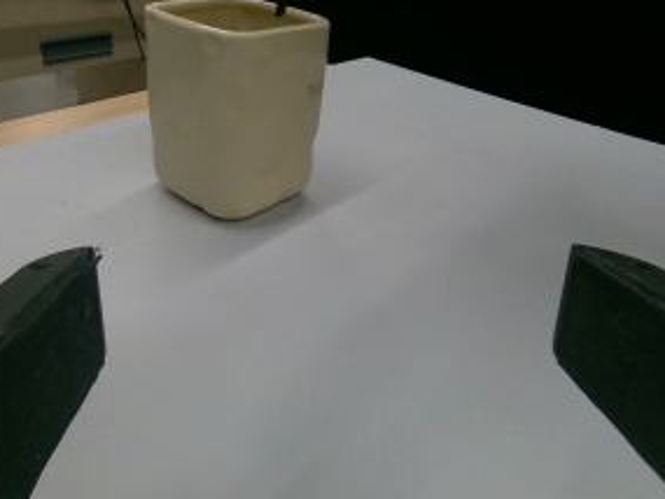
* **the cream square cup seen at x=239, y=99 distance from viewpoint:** 245 mm.
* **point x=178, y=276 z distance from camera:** 249 mm.
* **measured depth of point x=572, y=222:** 347 mm.
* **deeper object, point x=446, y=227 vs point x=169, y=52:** Point x=446, y=227.
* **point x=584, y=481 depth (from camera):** 191 mm.
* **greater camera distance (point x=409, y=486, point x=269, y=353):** Point x=269, y=353.
